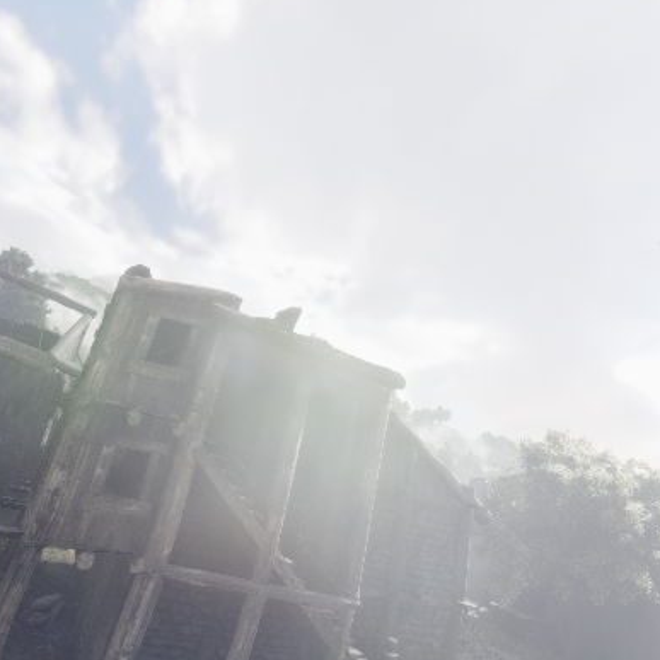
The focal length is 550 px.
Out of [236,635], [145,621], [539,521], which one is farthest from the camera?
[539,521]

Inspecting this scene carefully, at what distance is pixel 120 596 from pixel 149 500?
9.77 ft

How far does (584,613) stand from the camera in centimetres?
2974

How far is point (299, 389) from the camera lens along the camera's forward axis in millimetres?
12821

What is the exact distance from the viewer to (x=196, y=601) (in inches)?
510

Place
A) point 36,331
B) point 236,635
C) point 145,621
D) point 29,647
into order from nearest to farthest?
point 145,621, point 236,635, point 29,647, point 36,331

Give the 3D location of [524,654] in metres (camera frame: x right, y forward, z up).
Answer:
(9.50, 25.61, -15.94)

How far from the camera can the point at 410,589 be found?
1560 centimetres

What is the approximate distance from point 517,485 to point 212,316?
19.6 meters

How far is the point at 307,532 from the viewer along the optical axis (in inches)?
574

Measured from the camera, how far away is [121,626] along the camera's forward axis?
33.5 ft

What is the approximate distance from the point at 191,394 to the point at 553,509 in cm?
2047

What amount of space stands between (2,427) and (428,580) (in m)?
17.5

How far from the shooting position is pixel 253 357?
12.4 m

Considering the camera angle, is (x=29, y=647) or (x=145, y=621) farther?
(x=29, y=647)

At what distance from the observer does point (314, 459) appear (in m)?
15.0

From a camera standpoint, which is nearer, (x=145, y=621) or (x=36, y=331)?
(x=145, y=621)

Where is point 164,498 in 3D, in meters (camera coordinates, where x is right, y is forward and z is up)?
(-3.37, 11.01, -3.51)

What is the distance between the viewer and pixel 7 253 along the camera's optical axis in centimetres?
6570

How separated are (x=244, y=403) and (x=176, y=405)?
289cm

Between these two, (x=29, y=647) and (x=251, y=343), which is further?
(x=29, y=647)

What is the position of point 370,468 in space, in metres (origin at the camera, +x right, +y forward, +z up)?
(1.02, 13.29, -3.48)

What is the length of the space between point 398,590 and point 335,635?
3.69m
